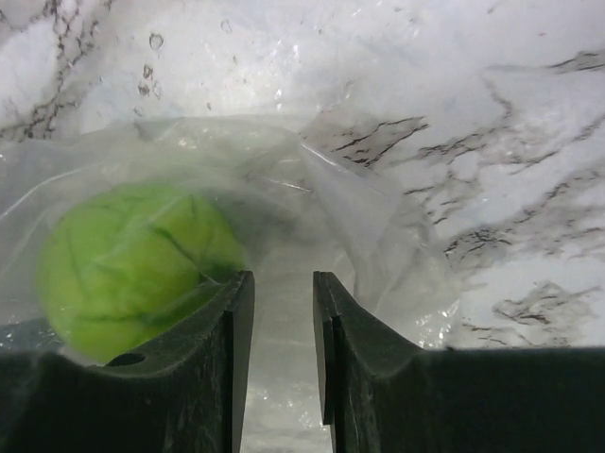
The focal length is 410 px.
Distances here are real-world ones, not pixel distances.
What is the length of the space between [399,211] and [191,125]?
87 mm

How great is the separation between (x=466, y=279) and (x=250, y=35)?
121mm

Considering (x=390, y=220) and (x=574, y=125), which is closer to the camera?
(x=574, y=125)

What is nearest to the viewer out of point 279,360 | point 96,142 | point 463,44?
point 463,44

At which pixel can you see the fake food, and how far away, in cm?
(131,269), 13.1 cm

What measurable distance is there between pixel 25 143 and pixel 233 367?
156mm

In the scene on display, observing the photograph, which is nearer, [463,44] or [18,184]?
[463,44]

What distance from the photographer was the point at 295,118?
15.0 centimetres

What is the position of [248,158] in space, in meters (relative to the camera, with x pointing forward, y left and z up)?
(0.160, 0.021, 0.027)

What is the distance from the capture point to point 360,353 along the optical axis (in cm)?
7.5

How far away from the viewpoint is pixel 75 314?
5.09 inches

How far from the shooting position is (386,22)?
0.427ft

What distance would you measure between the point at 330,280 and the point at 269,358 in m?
0.087

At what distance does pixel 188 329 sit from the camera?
0.091 meters

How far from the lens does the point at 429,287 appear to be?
6.46 inches

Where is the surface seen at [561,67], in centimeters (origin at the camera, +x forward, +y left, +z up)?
(12.4, -7.9, 4.9)

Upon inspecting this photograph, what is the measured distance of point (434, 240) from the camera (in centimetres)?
15.6

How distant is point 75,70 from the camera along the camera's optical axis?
0.163 metres
